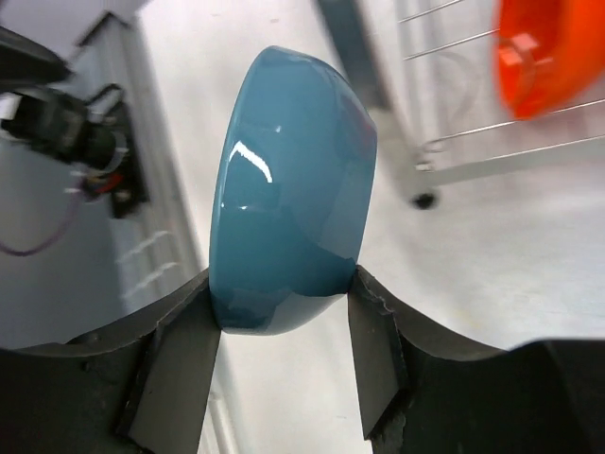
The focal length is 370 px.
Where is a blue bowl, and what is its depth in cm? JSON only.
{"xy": [295, 180], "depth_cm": 10.4}
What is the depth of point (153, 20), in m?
0.604
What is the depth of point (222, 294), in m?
0.110
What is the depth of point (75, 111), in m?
0.471
